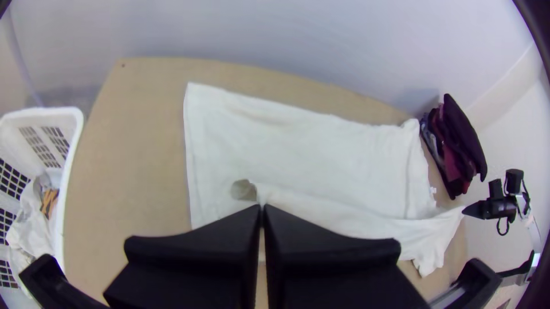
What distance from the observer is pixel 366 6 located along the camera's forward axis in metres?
0.286

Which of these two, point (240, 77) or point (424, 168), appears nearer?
point (240, 77)

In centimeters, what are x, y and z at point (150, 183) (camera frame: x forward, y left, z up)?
(23.3, 14.8, -3.4)

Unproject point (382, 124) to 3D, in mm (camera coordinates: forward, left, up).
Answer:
(456, -327, 91)

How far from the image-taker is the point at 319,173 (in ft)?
1.054

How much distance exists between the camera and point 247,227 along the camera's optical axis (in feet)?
0.225

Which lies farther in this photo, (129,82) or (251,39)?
(251,39)

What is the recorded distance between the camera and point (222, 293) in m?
0.035

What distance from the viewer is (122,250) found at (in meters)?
0.185

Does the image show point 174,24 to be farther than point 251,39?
No

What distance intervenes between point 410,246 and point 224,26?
601 mm

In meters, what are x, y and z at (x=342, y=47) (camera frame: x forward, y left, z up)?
(0.398, -0.197, 0.271)

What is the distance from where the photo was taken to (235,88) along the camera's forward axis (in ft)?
1.137

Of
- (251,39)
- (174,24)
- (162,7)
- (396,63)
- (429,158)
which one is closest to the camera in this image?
(162,7)

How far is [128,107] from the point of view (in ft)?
0.872

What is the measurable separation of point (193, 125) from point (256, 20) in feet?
0.830

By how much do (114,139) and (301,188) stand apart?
299 millimetres

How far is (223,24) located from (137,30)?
0.625 feet

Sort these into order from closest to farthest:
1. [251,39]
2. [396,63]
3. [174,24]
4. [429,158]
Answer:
[174,24], [251,39], [396,63], [429,158]

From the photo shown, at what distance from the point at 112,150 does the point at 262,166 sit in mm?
233

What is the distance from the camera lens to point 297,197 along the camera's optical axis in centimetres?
28.2

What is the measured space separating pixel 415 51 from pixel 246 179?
589 mm

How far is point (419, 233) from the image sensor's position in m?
0.305
